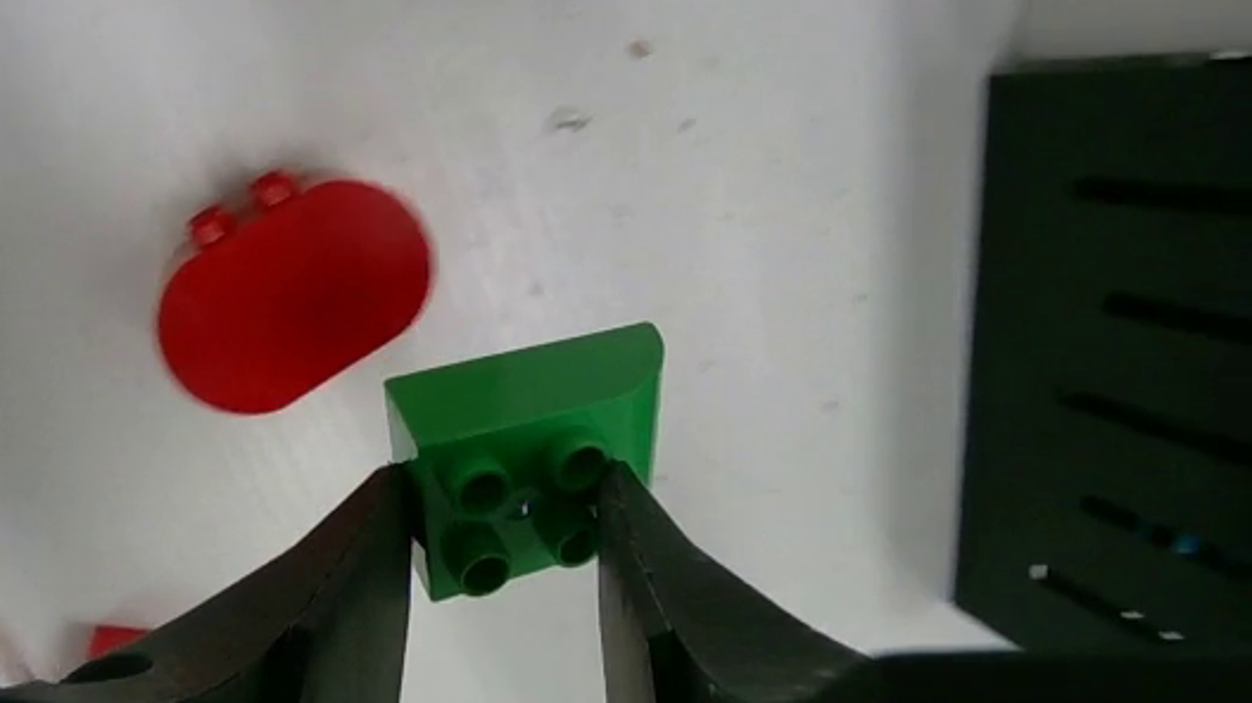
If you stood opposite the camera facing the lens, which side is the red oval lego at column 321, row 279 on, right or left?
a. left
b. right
b.
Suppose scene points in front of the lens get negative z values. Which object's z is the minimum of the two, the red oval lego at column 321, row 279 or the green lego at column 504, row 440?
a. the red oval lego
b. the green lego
a.
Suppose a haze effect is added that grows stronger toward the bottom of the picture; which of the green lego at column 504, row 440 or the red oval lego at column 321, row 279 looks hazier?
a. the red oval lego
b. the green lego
b.
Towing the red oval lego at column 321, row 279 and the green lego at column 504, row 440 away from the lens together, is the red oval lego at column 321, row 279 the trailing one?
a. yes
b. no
b.
